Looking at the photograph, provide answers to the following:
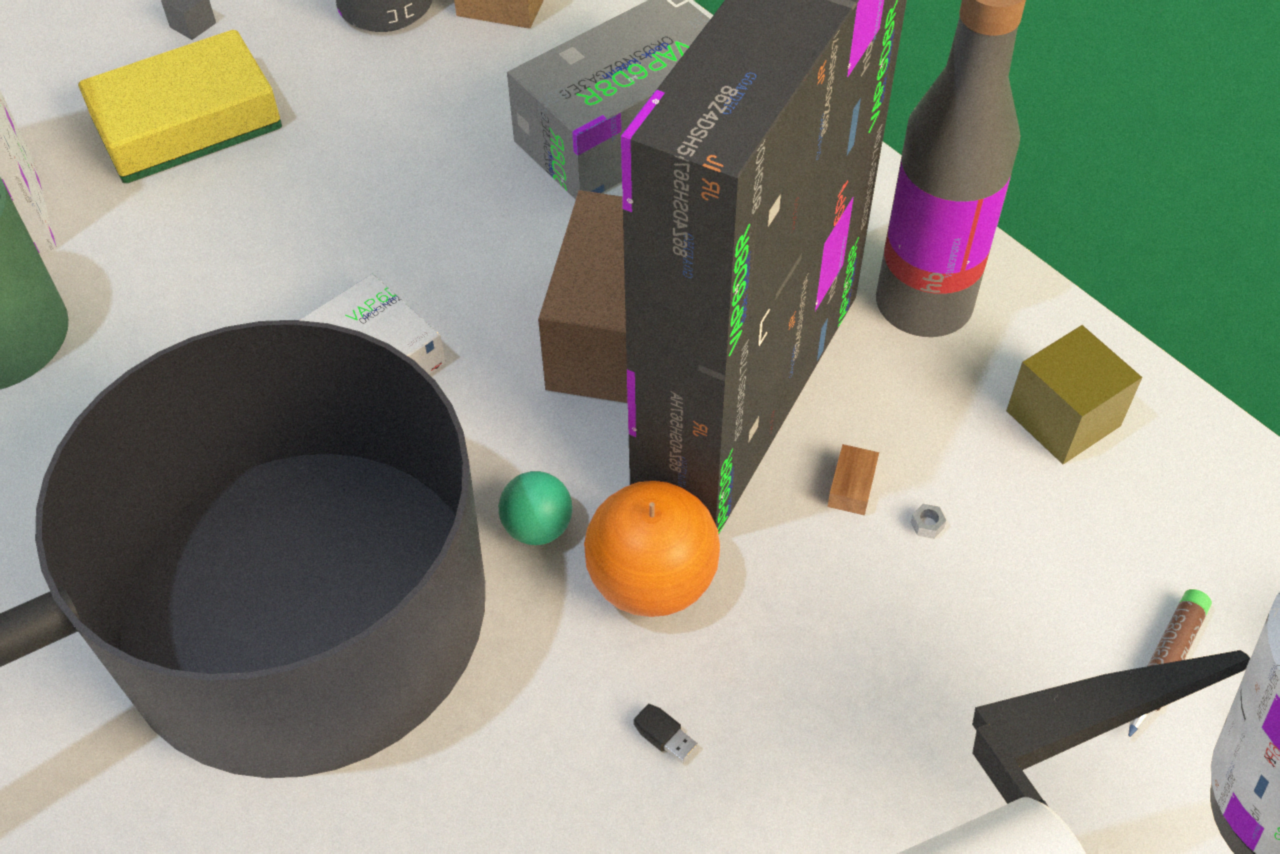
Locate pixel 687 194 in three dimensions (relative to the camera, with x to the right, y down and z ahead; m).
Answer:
(0.019, -0.094, 0.595)

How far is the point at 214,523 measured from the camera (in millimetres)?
802

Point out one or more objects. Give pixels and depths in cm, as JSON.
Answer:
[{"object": "block", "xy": [853, 479], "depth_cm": 80.3}, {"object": "ball", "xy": [535, 508], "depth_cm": 76.7}]

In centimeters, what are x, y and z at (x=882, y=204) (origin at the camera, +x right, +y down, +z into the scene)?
(15.6, -14.3, 94.3)

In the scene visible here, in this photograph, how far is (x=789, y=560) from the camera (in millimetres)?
790

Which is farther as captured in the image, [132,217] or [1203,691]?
[132,217]

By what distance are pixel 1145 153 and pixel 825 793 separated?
2.345 ft

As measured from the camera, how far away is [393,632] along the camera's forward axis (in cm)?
65.2

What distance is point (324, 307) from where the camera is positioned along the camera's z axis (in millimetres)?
860

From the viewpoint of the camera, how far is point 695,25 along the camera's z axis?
95.5 cm

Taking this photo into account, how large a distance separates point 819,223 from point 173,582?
388mm

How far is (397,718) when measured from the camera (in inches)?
28.06

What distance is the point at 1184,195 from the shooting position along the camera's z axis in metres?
1.197

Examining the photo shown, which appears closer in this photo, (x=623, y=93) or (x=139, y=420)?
(x=139, y=420)

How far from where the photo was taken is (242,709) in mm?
651

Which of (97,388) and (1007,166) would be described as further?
(97,388)

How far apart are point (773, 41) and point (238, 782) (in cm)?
43.4

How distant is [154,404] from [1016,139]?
468 millimetres
